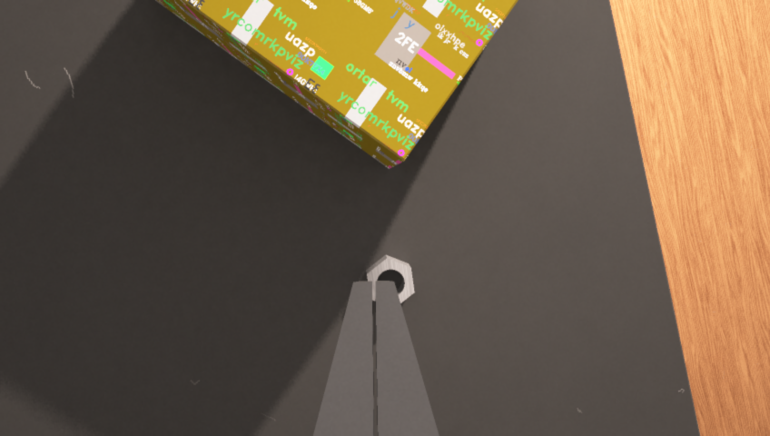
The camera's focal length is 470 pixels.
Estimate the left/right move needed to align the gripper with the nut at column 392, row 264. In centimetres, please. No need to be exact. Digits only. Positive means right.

1

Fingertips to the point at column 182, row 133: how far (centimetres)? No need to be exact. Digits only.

19

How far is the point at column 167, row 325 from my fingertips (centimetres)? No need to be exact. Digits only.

20

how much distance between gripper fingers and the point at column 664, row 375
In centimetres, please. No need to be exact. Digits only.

26

